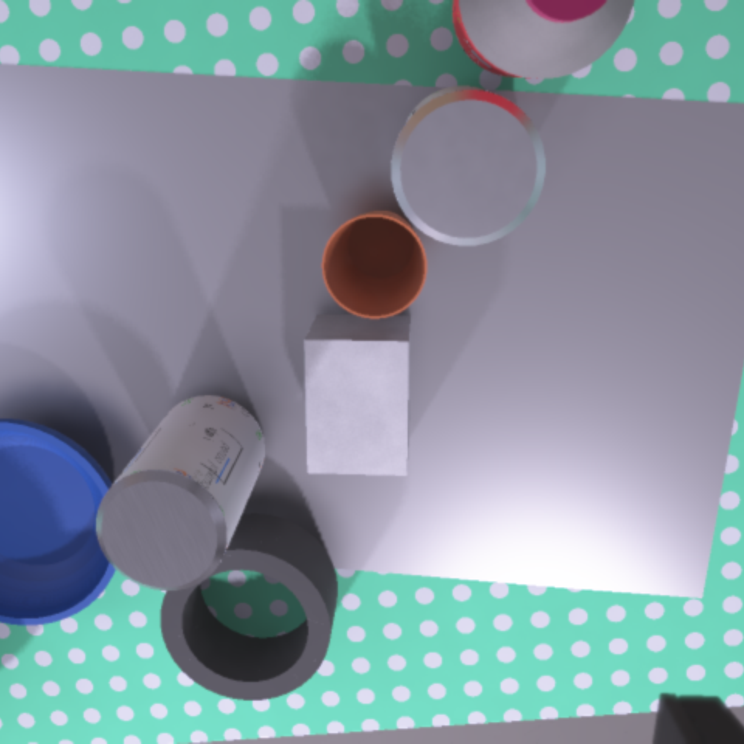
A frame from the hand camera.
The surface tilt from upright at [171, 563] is 90°.
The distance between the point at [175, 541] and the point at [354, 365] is 12.9 centimetres.
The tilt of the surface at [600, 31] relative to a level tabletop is 64°.
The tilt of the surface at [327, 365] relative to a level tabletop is 0°.
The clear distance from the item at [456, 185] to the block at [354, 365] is 6.5 centimetres.
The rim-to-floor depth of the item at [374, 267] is 6.2 centimetres.
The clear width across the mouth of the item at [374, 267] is 5.0 centimetres.
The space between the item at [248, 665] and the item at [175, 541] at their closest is 1.6 centimetres.
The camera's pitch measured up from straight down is 18°.
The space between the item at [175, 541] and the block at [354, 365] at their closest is 3.2 centimetres.
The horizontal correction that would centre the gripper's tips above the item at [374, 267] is 2.1 centimetres.
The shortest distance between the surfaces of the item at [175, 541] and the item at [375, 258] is 10.2 centimetres.
